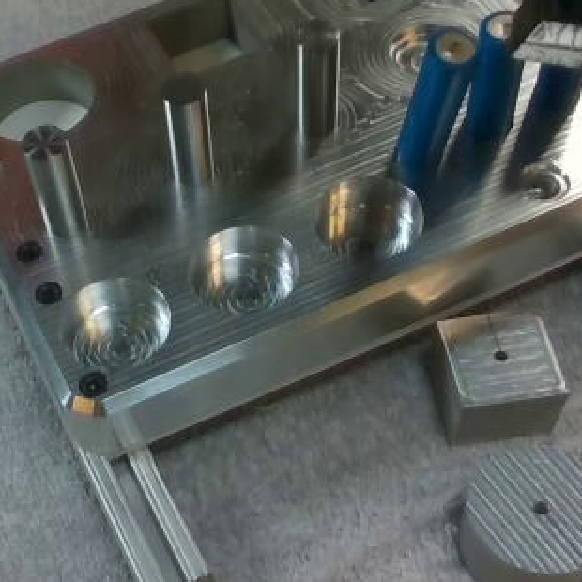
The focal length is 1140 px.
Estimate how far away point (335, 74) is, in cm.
43.5
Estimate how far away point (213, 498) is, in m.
0.437
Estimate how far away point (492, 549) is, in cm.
38.8
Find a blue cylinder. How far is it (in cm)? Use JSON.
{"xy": [447, 70], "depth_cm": 40.1}
